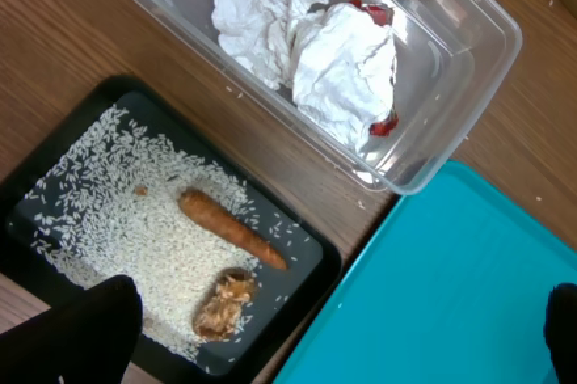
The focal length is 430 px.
Query: Estimate how much forward motion is left before the fingertips draw level with the black tray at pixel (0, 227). Measure in cm. Reply in plain English.
Result: It's 22.5 centimeters.
Query: Is the black tray right of the gripper or left of it? Reply in plain English.
Result: I'd say left.
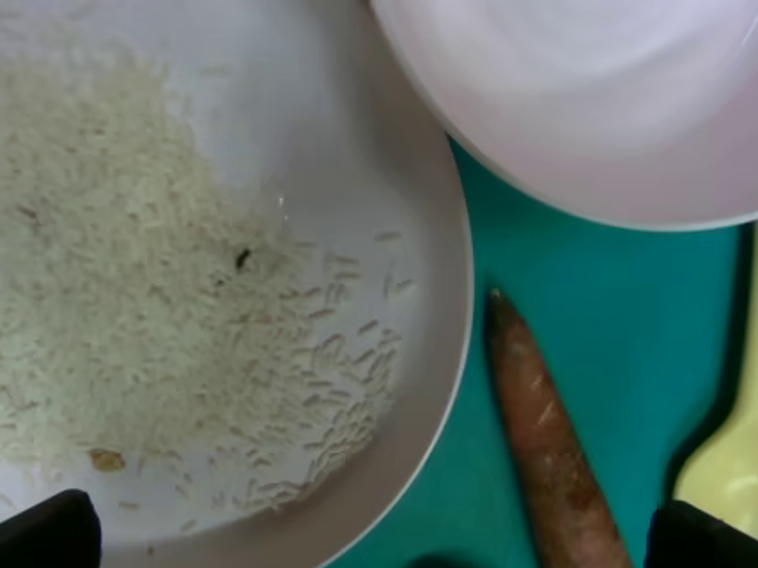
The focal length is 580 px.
Query: Estimate how much forward motion is left before the fingertips draw level with the teal tray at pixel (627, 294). Measure in cm. Reply in plain English.
Result: It's 7.4 centimeters.
Query: Is the teal tray right of the gripper or left of it? Reply in plain English.
Result: I'd say right.
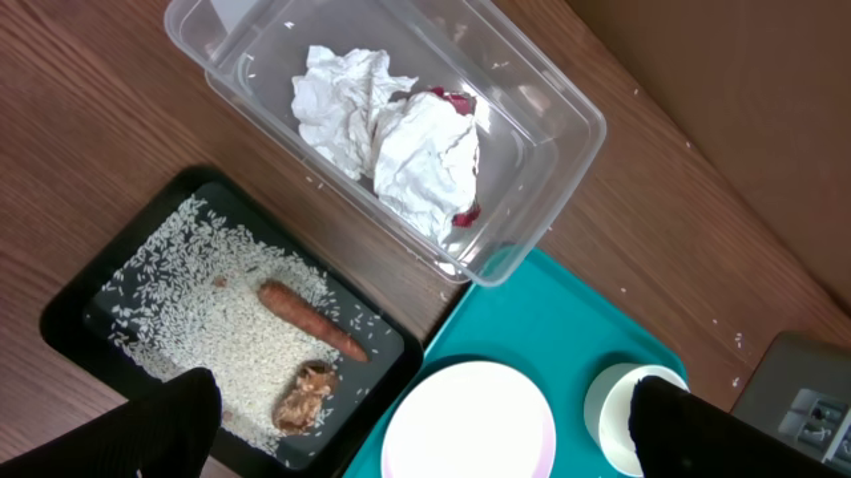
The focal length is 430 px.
Query: Estimate how much forward motion is left before the fingertips draw level with the bare teal tray at pixel (536, 324). Measure in cm. Reply in plain English.
Result: It's 31.4 centimeters.
Query: Is the bare teal tray at pixel (536, 324) right of the gripper or left of it? Reply in plain English.
Result: I'd say right.
